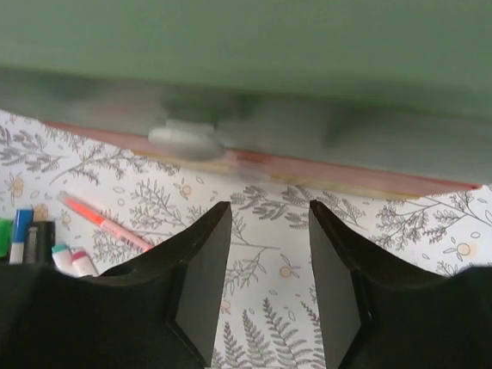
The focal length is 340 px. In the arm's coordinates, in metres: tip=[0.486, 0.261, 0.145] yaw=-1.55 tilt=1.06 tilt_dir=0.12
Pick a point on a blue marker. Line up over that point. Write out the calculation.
Blue marker: pixel (24, 216)
Going straight down, the gripper lands at: (297, 218)
Error right in the image ≈ -0.248 m
Error up in the image ≈ 0.001 m
Image right, in the arm's axes = (cos(yaw), sin(yaw)) = (cos(-1.55), sin(-1.55)) = (0.021, -1.000)
Image up, in the arm's axes = (-sin(yaw), cos(yaw)) = (1.000, 0.021)
Move = error right × image right + error up × image up = -0.248 × (0.021, -1.000) + 0.001 × (1.000, 0.021) = (-0.004, 0.248) m
Target = tip + move = (0.486, 0.261) + (-0.004, 0.248) = (0.482, 0.509) m
Length of the move = √((-0.004)² + 0.248²) = 0.248 m
Lined up to begin with (within 0.02 m)? 0.248 ≥ 0.02, so no
